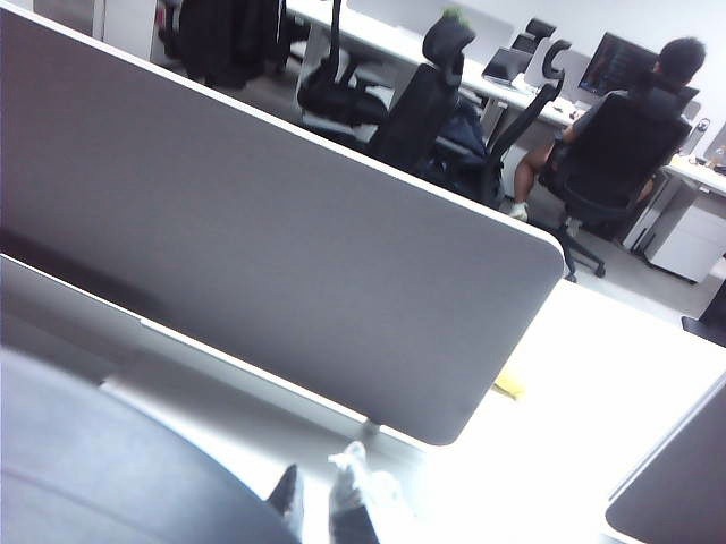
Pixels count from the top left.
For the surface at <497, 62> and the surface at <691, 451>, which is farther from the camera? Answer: The surface at <497, 62> is further.
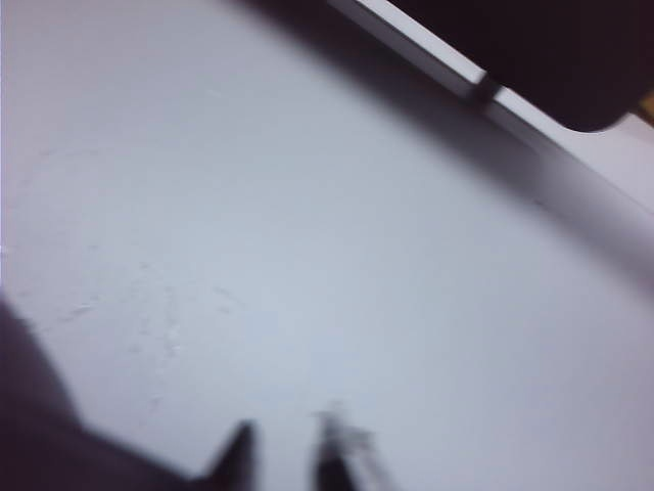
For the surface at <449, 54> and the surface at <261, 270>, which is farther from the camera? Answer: The surface at <449, 54> is further.
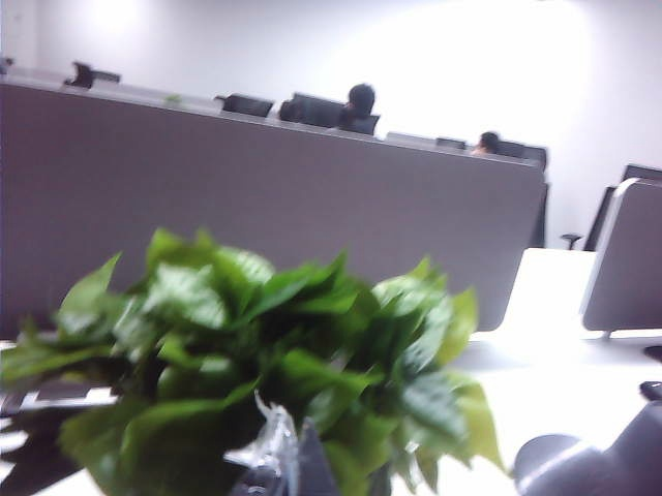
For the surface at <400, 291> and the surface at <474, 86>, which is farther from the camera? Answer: The surface at <474, 86> is further.
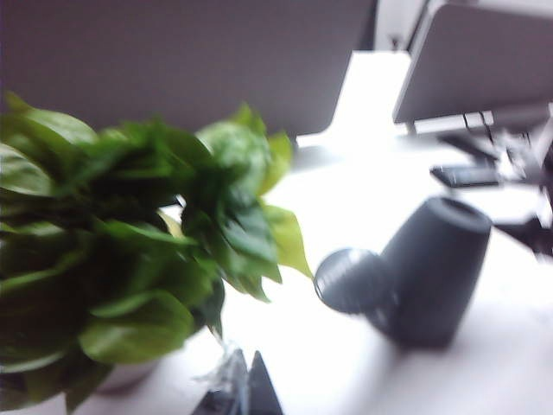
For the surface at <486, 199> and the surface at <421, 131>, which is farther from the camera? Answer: The surface at <421, 131> is further.
